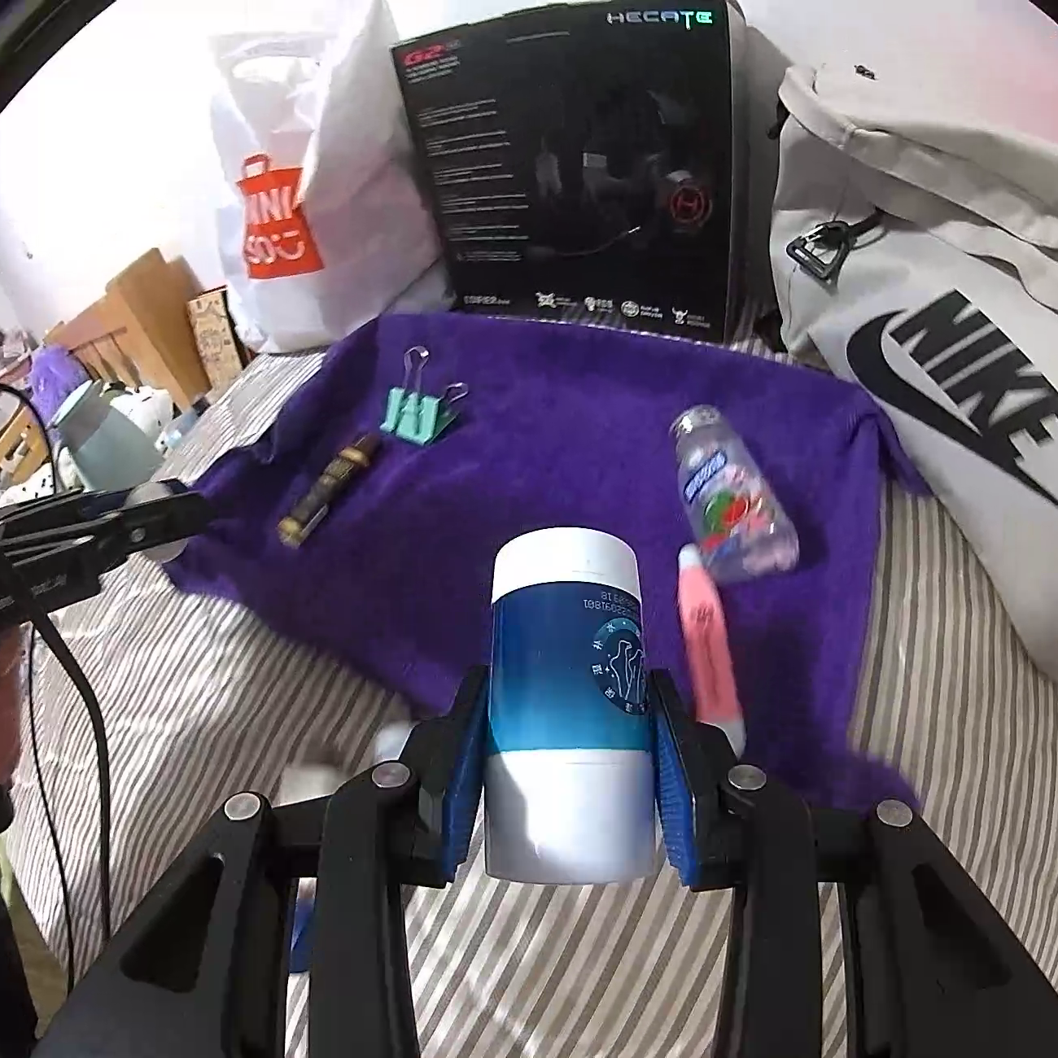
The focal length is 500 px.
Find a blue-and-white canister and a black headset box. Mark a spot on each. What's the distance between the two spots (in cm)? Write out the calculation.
Blue-and-white canister: pixel (570, 766), depth: about 8.5 cm
Black headset box: pixel (579, 137), depth: about 21.5 cm
Offset in the image plane: about 27.8 cm
Depth offset = 21.5 - 8.5 = 13.0 cm
Distance = sqrt(offset in the image plane^2 + depth offset^2) = sqrt(27.8^2 + 13.0^2) = 30.7 cm
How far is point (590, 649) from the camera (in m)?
0.096
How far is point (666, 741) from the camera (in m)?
0.089
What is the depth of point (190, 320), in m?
0.602
